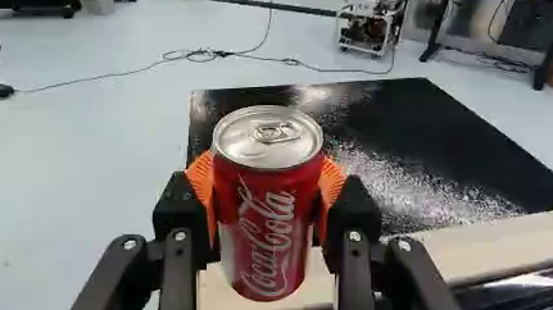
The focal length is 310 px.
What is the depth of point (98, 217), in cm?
124.8
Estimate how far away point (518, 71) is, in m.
2.798
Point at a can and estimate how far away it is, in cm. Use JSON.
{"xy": [267, 147], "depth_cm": 15.1}
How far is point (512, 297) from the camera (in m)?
0.267
